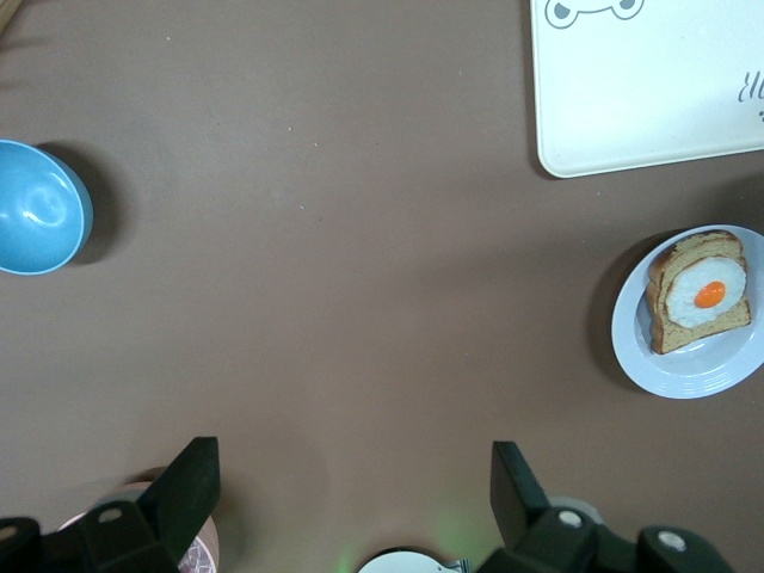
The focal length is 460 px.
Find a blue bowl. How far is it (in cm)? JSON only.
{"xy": [37, 209], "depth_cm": 50.2}
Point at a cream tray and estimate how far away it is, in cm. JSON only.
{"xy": [645, 84], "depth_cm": 50.3}
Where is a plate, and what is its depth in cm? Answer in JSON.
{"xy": [669, 364], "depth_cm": 58.2}
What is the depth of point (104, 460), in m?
0.604
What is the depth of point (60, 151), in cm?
49.8
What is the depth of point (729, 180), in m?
0.540
